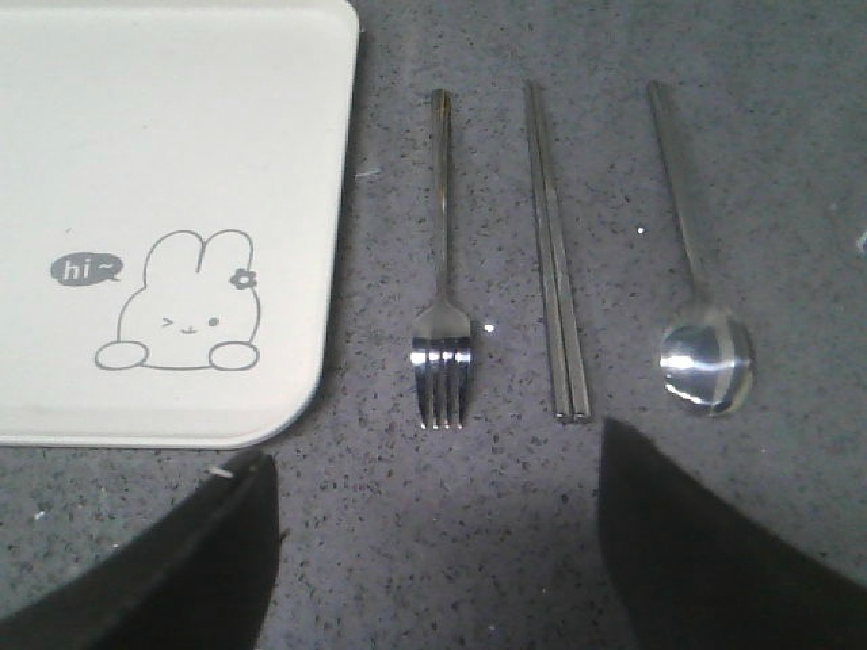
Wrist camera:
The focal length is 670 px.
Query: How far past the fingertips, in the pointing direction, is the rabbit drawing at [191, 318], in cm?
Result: 16.7 centimetres.
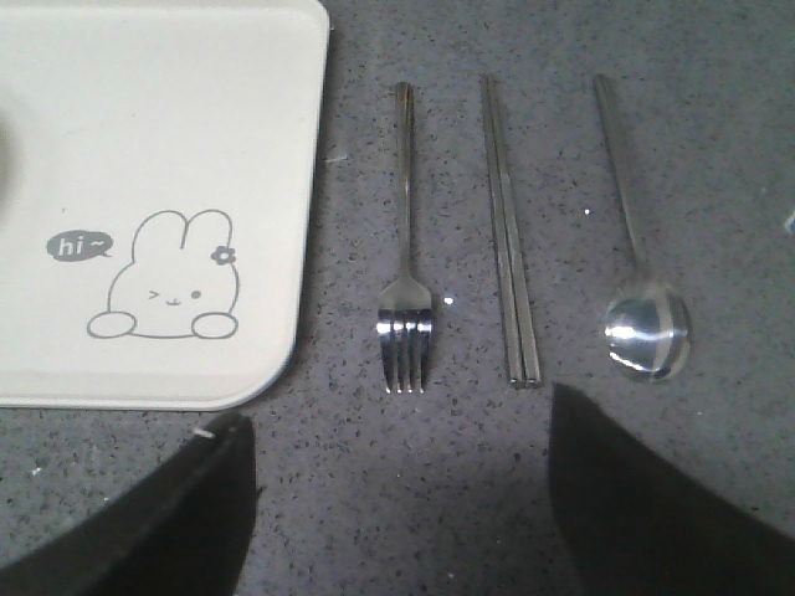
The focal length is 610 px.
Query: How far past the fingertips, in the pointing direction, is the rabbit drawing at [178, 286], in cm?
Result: 17.0 centimetres.
